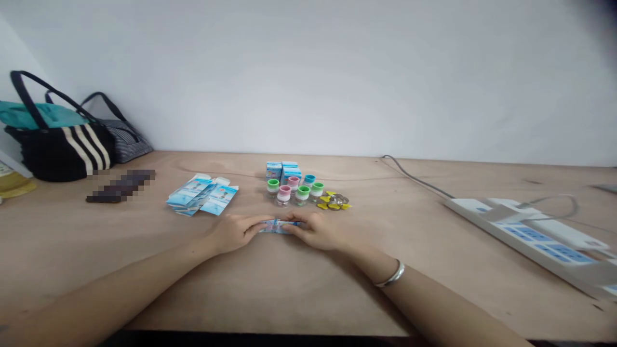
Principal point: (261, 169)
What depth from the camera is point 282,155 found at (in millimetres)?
671

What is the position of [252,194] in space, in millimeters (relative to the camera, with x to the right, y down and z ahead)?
(-24, 89, 420)

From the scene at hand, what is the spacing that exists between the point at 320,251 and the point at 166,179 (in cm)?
49.3

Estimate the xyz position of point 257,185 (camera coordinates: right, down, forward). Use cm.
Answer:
(-1.2, 6.0, 46.5)

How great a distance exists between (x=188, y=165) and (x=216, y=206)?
29.6cm

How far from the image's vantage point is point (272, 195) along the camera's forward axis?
393 millimetres

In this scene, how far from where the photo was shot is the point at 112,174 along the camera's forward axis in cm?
41.4

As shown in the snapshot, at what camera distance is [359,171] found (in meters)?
0.559

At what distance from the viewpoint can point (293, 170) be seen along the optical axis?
418mm

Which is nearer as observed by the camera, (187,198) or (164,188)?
(187,198)

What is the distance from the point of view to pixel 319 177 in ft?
1.687

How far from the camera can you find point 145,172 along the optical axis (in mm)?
467

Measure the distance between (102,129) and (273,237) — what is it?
63.4 centimetres

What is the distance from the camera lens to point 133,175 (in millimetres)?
450

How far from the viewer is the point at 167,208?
0.377m

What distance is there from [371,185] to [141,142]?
820 millimetres

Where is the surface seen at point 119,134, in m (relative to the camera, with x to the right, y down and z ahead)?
(-0.461, -0.154, 0.500)

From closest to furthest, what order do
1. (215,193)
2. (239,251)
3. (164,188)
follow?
1. (239,251)
2. (215,193)
3. (164,188)

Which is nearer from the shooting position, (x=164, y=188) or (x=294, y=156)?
(x=164, y=188)

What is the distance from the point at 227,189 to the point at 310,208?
0.213m

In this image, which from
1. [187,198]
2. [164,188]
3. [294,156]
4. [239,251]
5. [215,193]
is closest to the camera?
[239,251]

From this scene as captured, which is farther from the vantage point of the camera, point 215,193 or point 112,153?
point 112,153

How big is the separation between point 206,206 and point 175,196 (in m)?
0.074
